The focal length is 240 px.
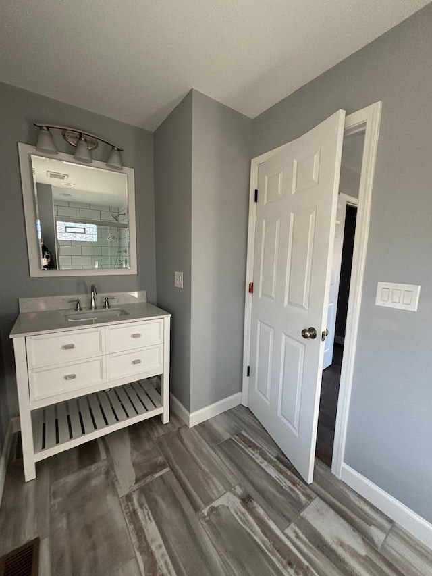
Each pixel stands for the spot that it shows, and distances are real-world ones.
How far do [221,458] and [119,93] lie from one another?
252cm

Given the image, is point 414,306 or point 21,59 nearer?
point 414,306

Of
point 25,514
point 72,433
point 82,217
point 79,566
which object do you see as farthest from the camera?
point 82,217

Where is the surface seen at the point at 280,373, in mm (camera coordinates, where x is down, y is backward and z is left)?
(593, -1629, -446)

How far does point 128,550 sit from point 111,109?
103 inches

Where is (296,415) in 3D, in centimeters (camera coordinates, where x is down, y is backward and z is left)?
(80, -148, -51)

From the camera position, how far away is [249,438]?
173 cm

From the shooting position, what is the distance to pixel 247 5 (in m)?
1.01

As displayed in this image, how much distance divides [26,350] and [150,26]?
1723 millimetres

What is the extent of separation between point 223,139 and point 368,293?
4.62 ft

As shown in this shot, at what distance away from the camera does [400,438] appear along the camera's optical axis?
1.17 meters

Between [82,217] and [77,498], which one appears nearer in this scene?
[77,498]

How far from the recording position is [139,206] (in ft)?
6.77

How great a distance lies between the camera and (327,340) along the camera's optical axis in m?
2.58

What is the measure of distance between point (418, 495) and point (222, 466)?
1.01 m

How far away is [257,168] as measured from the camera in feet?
5.96

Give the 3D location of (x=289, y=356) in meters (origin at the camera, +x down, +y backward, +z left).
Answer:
(0.44, -1.53, -0.48)

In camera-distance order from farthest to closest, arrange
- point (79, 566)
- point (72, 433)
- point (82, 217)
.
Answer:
point (82, 217) > point (72, 433) > point (79, 566)

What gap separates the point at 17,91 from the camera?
153 cm

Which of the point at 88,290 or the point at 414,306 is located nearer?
the point at 414,306

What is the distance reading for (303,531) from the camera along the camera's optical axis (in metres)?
1.15

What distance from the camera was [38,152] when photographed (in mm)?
1622

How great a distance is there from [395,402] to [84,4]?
233 cm
